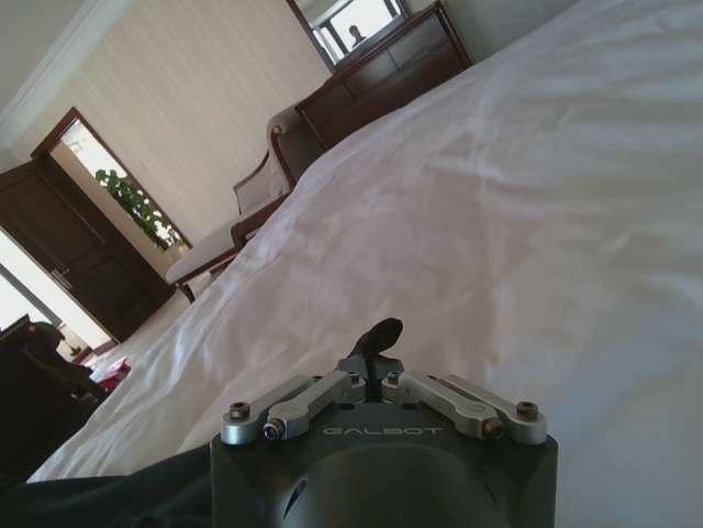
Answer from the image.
The distance between the lens and the point at (78, 188) is 4.72 meters.
The point at (631, 436) appears at a camera distance of 0.18 meters.
In camera coordinates, the point at (127, 321) has a depth of 4.69 meters.
When the point at (371, 86) and the point at (252, 204) are compared by distance to the camera, the closer is the point at (371, 86).
In camera coordinates, the point at (203, 186) has a depth of 4.21 meters.
Taking depth into account, the point at (203, 186) and the point at (371, 86) are 2.10 meters apart.
Between the point at (252, 204) and the point at (175, 69), the distance is 1.30 meters.
distance from the point at (127, 321) to the point at (78, 188) is roughly 1.57 meters
